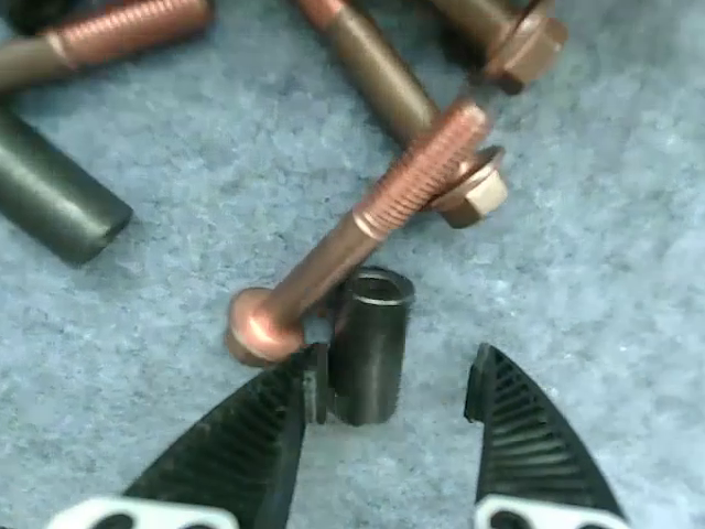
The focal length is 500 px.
The span of the short dark cylindrical sleeve at x=368, y=348 from edge to edge is 0.017 metres.
The distance separating the short dark cylindrical sleeve at x=368, y=348 and the loose copper flanged bolt at x=364, y=236 is roughly 0.027 metres.
The overall length of the short dark cylindrical sleeve at x=368, y=348 works out to 0.037 metres.
